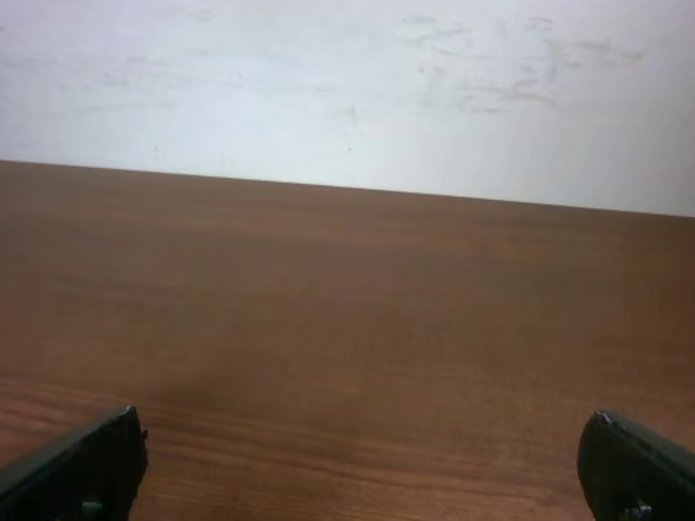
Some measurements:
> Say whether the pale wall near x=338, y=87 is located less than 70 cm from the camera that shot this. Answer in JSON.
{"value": true}
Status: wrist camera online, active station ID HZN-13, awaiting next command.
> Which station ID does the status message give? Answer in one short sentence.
The active station ID is HZN-13.
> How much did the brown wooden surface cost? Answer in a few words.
Can't tell from the photo.
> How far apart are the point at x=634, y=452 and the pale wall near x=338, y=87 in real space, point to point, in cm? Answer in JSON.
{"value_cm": 55.6}
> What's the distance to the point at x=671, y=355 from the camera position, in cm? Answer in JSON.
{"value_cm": 37.1}
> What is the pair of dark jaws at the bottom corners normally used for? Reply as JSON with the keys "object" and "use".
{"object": "gripper jaws", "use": "grasping and holding things"}
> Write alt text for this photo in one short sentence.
Two dark gripper fingers reach in over a bare brown wood-grain surface beside a scuffed pale area.
